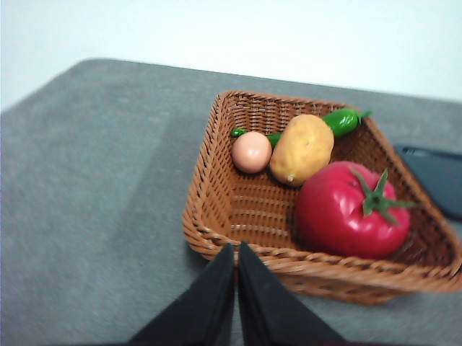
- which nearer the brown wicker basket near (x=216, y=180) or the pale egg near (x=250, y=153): brown wicker basket
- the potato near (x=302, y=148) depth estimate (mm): 318
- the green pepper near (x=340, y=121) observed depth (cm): 40.2
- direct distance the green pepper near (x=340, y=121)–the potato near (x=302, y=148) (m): 0.113
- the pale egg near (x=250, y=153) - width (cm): 4.4
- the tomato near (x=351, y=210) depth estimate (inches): 9.1
